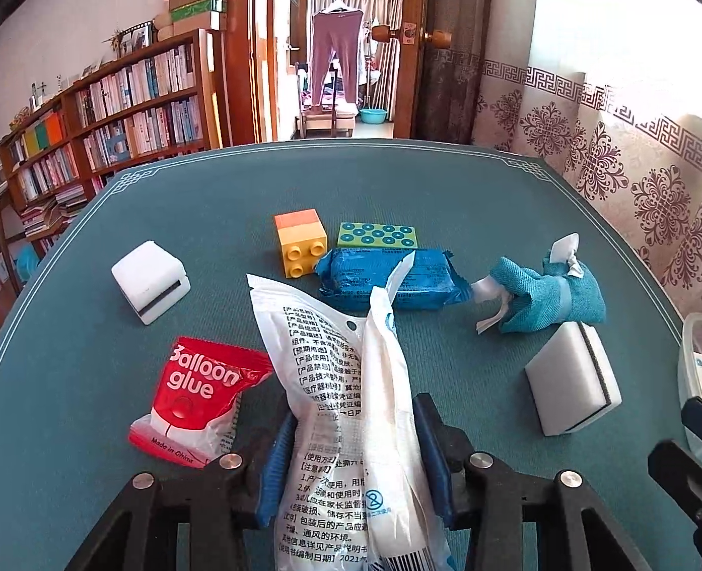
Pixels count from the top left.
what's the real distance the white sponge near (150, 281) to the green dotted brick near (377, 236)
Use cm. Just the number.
17.0
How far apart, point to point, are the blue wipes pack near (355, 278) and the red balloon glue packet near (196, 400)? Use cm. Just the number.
11.5
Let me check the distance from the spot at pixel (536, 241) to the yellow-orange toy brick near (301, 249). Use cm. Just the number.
23.0
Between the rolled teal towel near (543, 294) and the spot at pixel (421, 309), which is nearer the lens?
rolled teal towel near (543, 294)
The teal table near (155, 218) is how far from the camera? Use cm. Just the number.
29.4
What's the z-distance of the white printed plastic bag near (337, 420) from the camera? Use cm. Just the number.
8.5
